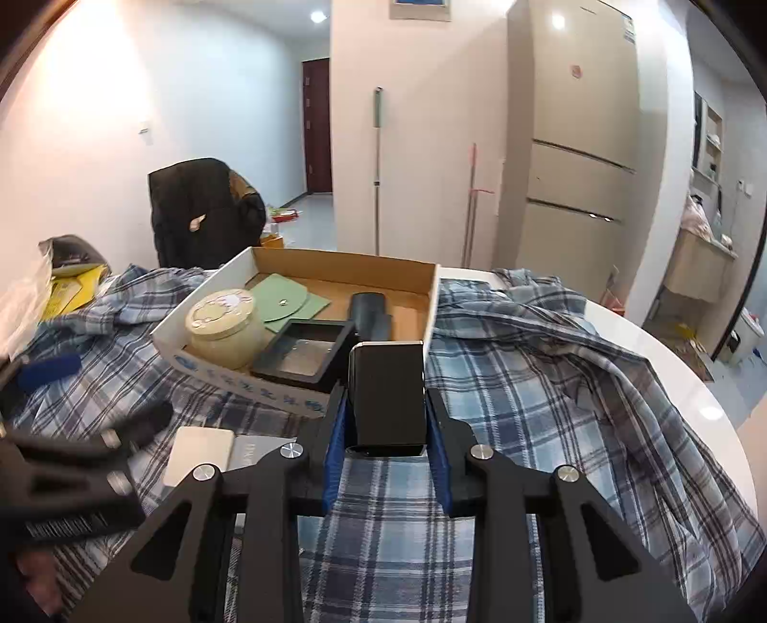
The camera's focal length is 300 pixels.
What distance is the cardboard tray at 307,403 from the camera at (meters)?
Roughly 0.187 meters.
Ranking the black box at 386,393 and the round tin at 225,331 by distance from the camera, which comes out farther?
I think the round tin.
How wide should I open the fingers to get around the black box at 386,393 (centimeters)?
roughly 2.7 centimeters
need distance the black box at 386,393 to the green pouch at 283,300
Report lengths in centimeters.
The distance is about 24.0 centimeters.
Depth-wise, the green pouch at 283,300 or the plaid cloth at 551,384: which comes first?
The plaid cloth is closer to the camera.
